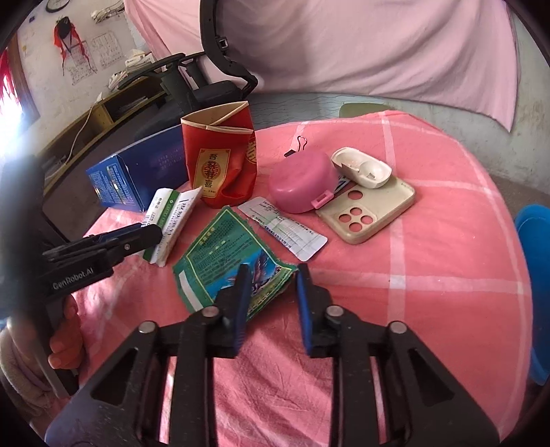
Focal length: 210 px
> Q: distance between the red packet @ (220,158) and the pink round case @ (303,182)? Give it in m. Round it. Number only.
0.08
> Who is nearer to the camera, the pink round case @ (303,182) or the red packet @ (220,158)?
pink round case
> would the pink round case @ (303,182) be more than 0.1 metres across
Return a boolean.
False
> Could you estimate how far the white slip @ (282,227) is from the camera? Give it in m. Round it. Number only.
0.15
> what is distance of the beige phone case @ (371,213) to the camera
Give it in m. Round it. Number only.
0.13
